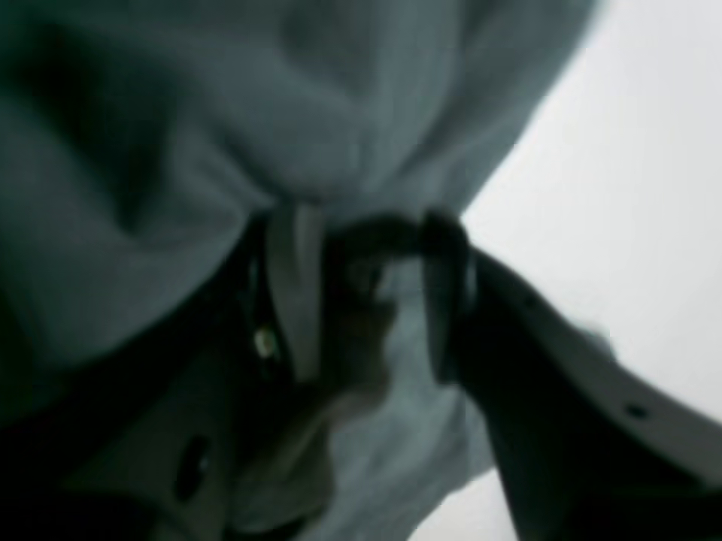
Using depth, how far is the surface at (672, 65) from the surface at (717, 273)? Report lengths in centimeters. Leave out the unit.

11.3

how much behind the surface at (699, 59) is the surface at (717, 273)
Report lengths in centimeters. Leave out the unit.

5.0

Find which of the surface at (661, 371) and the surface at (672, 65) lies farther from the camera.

surface at (661, 371)

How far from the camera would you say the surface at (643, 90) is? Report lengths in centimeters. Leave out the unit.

14.6

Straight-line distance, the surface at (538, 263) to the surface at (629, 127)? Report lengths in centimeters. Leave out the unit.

6.0

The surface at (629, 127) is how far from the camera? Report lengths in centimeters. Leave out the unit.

15.0

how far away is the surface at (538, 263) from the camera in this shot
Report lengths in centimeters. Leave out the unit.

15.7

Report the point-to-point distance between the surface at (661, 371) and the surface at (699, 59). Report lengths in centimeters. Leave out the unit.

15.0

